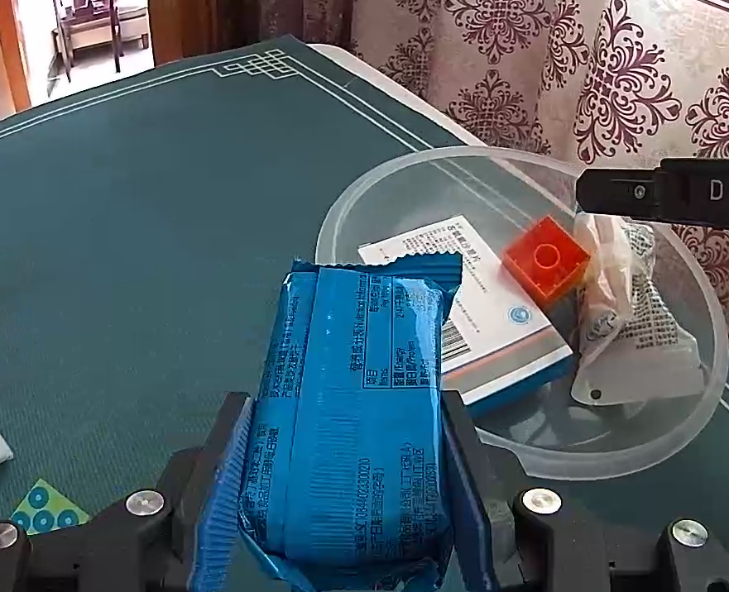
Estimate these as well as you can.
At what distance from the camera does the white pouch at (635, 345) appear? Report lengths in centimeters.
22.2 cm
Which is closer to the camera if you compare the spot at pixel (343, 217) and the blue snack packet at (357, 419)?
the blue snack packet at (357, 419)
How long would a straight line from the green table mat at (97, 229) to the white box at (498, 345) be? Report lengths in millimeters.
245 mm
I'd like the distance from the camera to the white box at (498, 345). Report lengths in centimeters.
22.0 cm
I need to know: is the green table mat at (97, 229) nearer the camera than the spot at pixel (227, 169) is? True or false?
true
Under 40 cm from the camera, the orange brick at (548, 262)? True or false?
true
